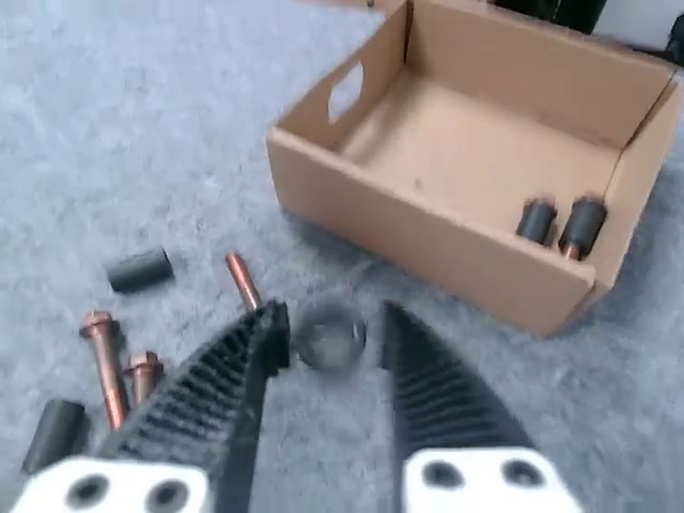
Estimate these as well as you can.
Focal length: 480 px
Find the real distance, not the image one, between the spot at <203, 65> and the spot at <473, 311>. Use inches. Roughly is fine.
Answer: Roughly 12 inches.
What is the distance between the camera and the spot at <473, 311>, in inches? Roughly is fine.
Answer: Roughly 11 inches.
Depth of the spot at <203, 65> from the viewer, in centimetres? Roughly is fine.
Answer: Roughly 43 centimetres.
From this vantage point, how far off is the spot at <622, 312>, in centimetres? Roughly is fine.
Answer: Roughly 28 centimetres.
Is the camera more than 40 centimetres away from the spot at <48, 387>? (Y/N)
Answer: N.
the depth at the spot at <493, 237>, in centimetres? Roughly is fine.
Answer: Roughly 23 centimetres.
